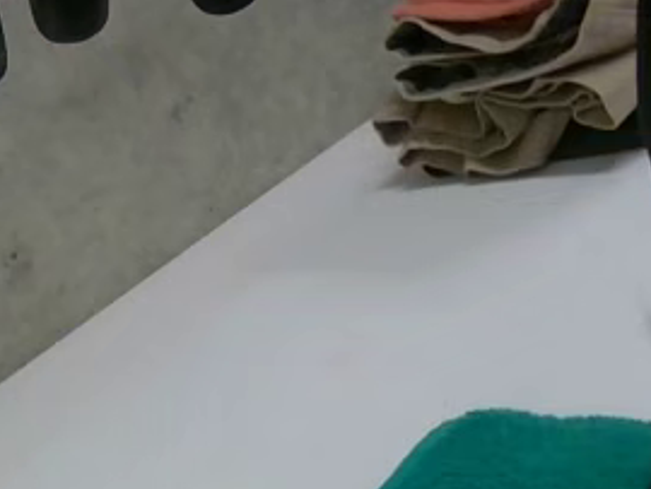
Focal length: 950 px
> pixel (x=478, y=97) further from lens than pixel (x=59, y=56)
True or false?
false
> Is it pixel (x=155, y=63) or pixel (x=13, y=470) that's farther from the camera? Reply in plain English.
Probably pixel (x=155, y=63).
> Is pixel (x=145, y=32) more in the foreground than pixel (x=562, y=258)? True or false?
false
> Estimate the distance that separates pixel (x=203, y=220) and pixel (x=478, y=97). Reply in plain English.
They're about 329 millimeters apart.
> Estimate the camera's range to pixel (x=203, y=220). Reply in plain English.
About 864 millimeters.
> Find the distance between pixel (x=145, y=32) and pixel (x=59, y=56). Reply in plain English.
It comes to 89 millimeters.
